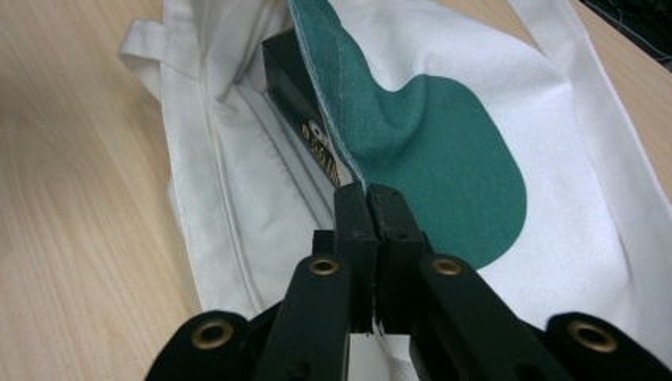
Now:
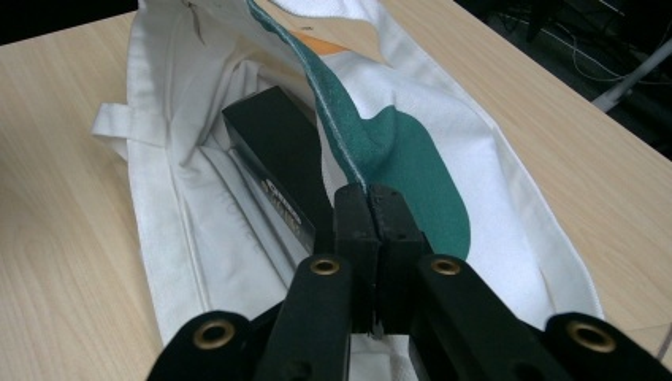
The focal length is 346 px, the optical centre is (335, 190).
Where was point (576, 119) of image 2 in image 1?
[646, 84]
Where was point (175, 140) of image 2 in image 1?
[211, 73]
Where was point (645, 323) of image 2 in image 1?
out of view
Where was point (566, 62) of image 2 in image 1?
hidden
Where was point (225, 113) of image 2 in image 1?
[266, 45]
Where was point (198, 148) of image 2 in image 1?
[235, 85]
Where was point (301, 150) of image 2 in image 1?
hidden
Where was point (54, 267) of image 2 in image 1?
[76, 205]
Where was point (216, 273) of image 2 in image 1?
[252, 221]
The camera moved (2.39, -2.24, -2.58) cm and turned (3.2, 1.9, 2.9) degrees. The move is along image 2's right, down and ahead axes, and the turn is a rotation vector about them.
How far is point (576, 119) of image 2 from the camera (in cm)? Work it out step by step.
In image 1: (646, 84)
Lens distortion: small
Corrected for the turn = (646, 84) rotated by (-3.2, -1.9, -2.9) degrees = (616, 93)
Disparity in x = 616 - 576 = 40 px
Pixels from centre = 616 - 335 = 281 px
Depth = (focal length * move right - pixels from centre * move ahead) / disparity = (346 * 2.39 - 281 * (-2.58)) / 40 = (826.94 - (-724.98)) / 40 = 1551.92 / 40 = 38.8 cm
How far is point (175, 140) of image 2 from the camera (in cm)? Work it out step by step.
In image 1: (211, 73)
Lens distortion: small
Corrected for the turn = (211, 73) rotated by (-3.2, -1.9, -2.9) degrees = (195, 99)
Disparity in y = 99 - 140 = -41 px
Pixels from centre = 99 - 190 = -91 px
Depth = (focal length * move down - pixels from centre * move ahead) / disparity = (346 * (-2.24) - (-91) * (-2.58)) / (-41) = (-775.04 - 234.78) / (-41) = -1009.82 / (-41) = 24.6 cm
